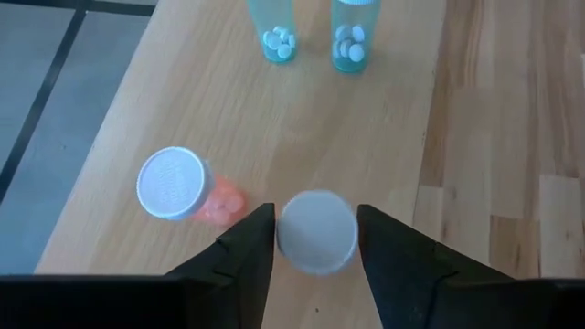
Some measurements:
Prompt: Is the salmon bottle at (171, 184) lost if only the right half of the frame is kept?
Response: yes

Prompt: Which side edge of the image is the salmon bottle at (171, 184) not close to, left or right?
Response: right

